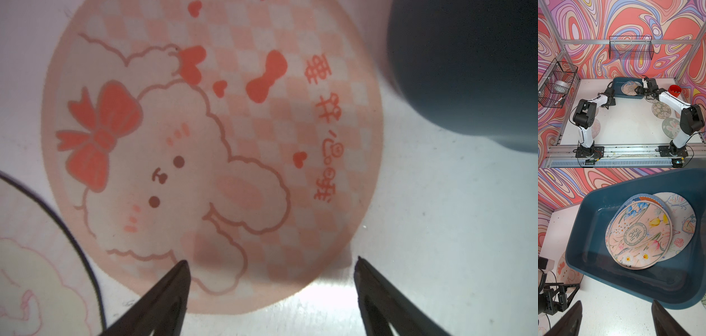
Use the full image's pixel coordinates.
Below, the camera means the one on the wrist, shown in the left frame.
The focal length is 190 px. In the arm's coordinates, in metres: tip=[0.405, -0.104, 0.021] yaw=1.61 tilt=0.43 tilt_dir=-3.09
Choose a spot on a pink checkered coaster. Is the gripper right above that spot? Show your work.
Pink checkered coaster: at (212, 157)
Where the gripper would land: (269, 263)
Offset right in the image ~ -0.030 m
Offset up in the image ~ 0.054 m
Image right, in the arm's axes = (cos(yaw), sin(yaw)) = (cos(1.61), sin(1.61)) = (-0.039, 0.999)
Image up, in the arm's axes = (-sin(yaw), cos(yaw)) = (-0.999, -0.039)
Move = offset right * image right + offset up * image up = -0.030 * (-0.039, 0.999) + 0.054 * (-0.999, -0.039) = (-0.053, -0.032) m
Target = tip + move = (0.405, -0.104) + (-0.053, -0.032) = (0.352, -0.136) m
Length of the move = sqrt((-0.053)**2 + (-0.032)**2) = 0.062 m
Lined up (within 0.02 m)? 0.062 >= 0.02, so no
